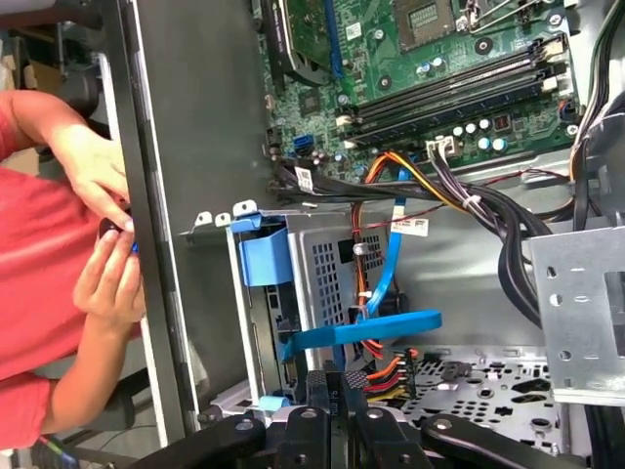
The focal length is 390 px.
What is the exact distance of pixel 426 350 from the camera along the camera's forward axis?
0.329 m

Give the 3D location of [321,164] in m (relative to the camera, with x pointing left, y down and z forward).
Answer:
(-0.010, -0.066, 0.344)

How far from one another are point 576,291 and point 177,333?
21.0 centimetres

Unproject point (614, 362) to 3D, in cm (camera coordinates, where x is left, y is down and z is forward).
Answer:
(-10.3, 4.2, 13.0)

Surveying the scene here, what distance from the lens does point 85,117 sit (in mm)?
721

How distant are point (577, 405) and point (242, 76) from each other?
34.5cm

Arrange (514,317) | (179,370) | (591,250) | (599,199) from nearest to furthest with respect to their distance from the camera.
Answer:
(591,250), (599,199), (179,370), (514,317)

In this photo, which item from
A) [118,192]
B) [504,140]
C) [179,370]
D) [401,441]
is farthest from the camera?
[118,192]

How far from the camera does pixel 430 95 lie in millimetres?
289

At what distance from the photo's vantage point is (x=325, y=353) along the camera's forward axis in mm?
225

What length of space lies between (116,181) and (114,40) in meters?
0.262

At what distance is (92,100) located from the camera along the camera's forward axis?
2.300 feet

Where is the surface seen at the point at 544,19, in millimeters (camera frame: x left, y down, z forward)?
(-154, -145, 252)

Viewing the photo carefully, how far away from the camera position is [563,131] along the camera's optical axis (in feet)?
0.827

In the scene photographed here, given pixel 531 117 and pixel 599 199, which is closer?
pixel 599 199

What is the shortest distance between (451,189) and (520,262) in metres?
0.068

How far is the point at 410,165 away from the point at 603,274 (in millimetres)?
147

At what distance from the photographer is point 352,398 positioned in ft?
0.429

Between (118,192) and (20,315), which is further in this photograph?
(20,315)

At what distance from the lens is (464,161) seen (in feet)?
0.937

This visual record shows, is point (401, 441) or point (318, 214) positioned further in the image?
point (318, 214)

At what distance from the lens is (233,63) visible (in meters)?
0.342

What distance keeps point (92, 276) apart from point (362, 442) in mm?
454
